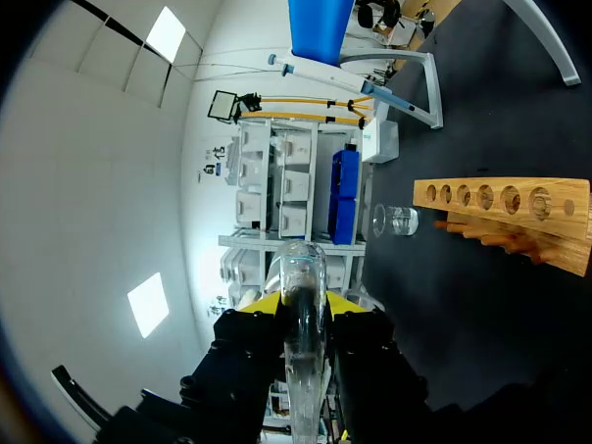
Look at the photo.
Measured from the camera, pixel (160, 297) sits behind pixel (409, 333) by 1.63 m.
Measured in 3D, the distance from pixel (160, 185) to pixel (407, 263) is 2.46 m.
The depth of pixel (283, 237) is 1.98 m.
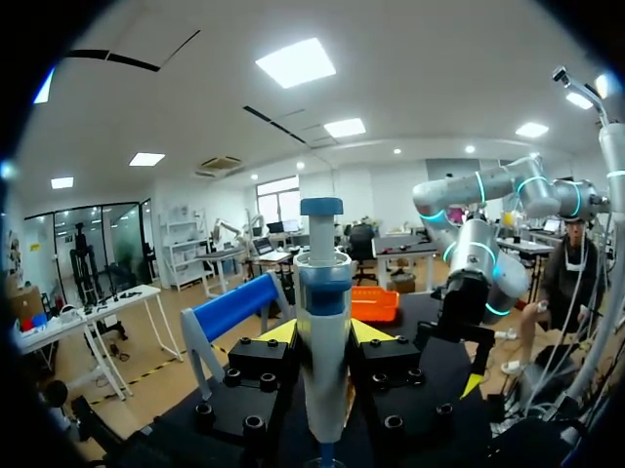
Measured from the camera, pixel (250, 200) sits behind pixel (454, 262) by 6.05 m.
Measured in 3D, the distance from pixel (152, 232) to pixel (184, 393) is 4.20 m.
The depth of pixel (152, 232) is 3.67 m.
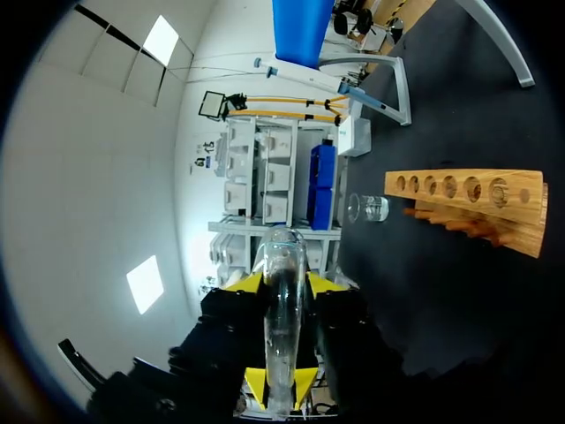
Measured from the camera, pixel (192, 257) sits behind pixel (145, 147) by 0.92 m.
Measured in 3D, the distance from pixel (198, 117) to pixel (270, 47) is 1.52 m.
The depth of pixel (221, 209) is 2.42 m.
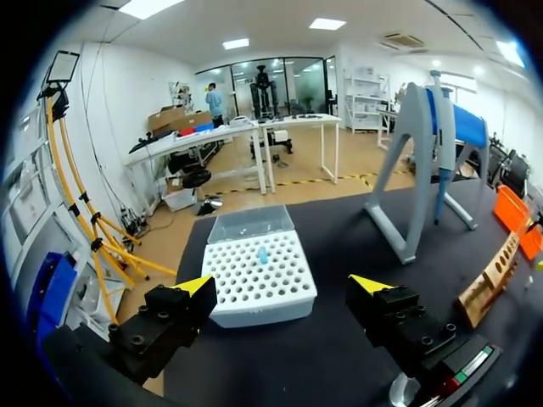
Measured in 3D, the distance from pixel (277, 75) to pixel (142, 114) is 4.13 m.
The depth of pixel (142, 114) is 1.89 m.
